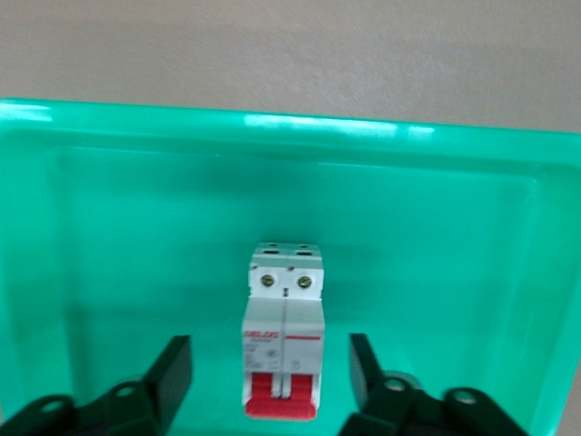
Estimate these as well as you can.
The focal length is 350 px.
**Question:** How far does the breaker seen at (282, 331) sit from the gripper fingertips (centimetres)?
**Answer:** roughly 1.8 cm

